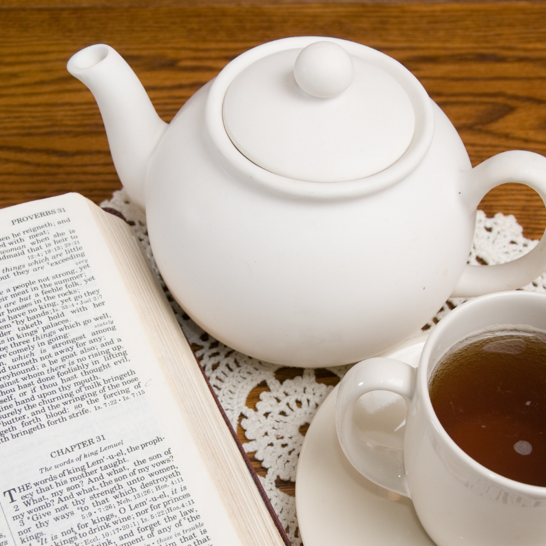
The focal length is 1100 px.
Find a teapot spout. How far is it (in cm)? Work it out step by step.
Position in the image: (121, 112)
Edge pixels: (96, 43), (142, 204)
Size in the image = sqrt((142 - 96)^2 + (204 - 43)^2) = 167 px
Actual size: about 7.6 cm
Depth = focal length * actual size / size in the image = 1100 * 7.6 / 167 = 50.1 cm
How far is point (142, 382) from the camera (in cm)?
48.8
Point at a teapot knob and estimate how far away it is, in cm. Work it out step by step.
Position in the image: (323, 69)
Edge pixels: (294, 67), (352, 71)
Size in the image = sqrt((352 - 294)^2 + (71 - 67)^2) = 58 px
Actual size: about 2.4 cm
Depth = focal length * actual size / size in the image = 1100 * 2.4 / 58 = 45.5 cm
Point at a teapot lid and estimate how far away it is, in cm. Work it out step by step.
Position in the image: (320, 113)
Edge pixels: (223, 106), (415, 121)
Size in the image = sqrt((415 - 223)^2 + (121 - 106)^2) = 193 px
Actual size: about 8.0 cm
Depth = focal length * actual size / size in the image = 1100 * 8.0 / 193 = 45.6 cm
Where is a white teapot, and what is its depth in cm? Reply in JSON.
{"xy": [312, 197], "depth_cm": 44.1}
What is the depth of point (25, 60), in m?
0.642
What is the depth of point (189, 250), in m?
0.469
